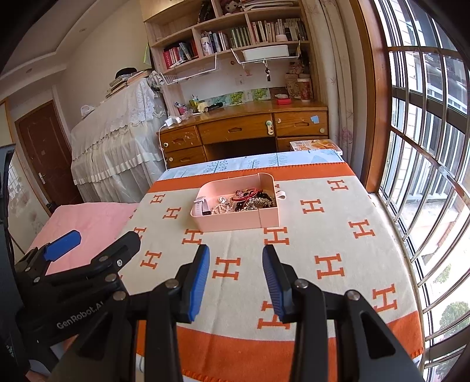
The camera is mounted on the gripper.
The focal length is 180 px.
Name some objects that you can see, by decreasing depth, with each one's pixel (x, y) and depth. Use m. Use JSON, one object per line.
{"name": "white lace cover", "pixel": [134, 105], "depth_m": 1.141}
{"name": "white wire rack", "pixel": [166, 80], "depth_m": 1.123}
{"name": "wooden desk", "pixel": [256, 127], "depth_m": 1.044}
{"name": "pink storage box", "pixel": [268, 217], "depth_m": 0.335}
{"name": "orange and white tablecloth", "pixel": [330, 231], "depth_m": 0.305}

